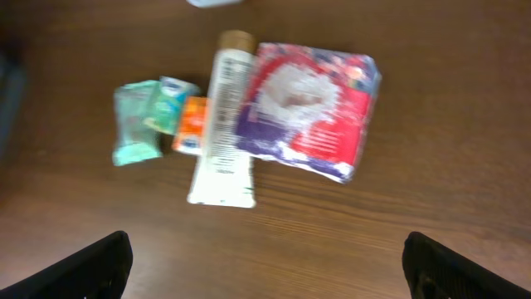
Work out how far left or right the tan cap seen at (235, 40) is from the claw.
Answer:
Left 4 centimetres
What's the horizontal offset of the orange packet seen at (187, 144) from the tool tip in this view?
Answer:
Left 10 centimetres
